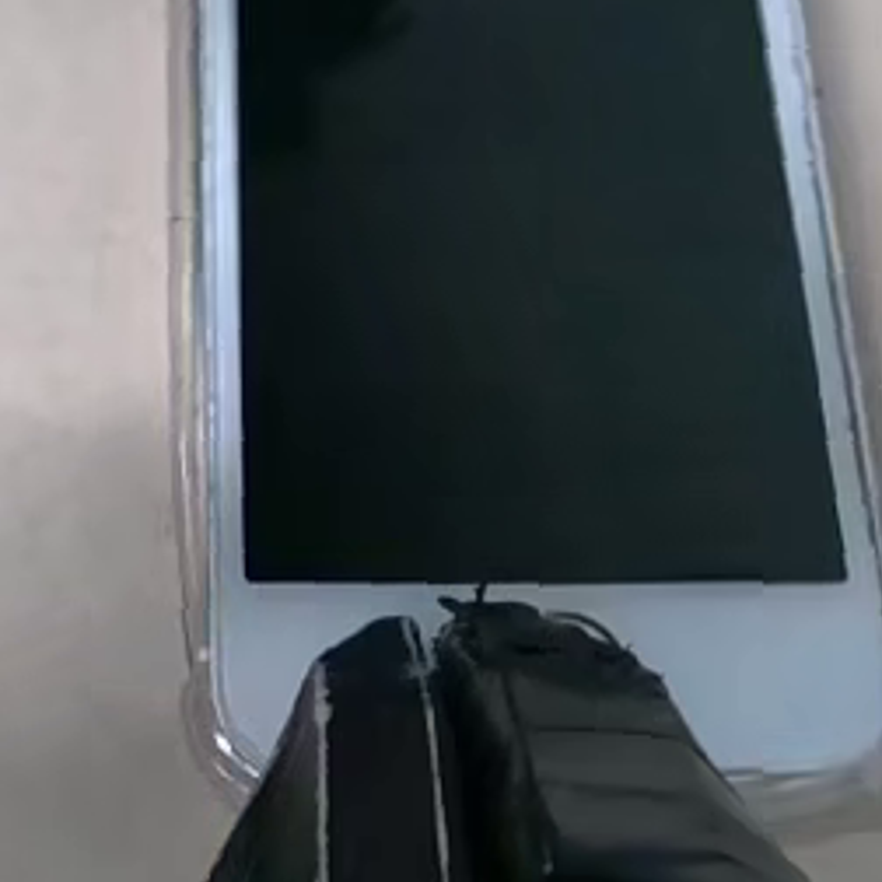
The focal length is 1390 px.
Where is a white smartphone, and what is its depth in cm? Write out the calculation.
Pixel: (512, 316)
Edges: (180, 272), (842, 263)
Size in the image = sqrt((842 - 180)^2 + (272 - 263)^2) = 662 px
True size ≈ 5.9 cm
Depth = focal length * true size / size in the image = 1390 * 5.9 / 662 = 12.4 cm
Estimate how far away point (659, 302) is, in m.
0.12
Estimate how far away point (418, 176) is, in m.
0.12
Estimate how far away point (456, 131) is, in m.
0.12
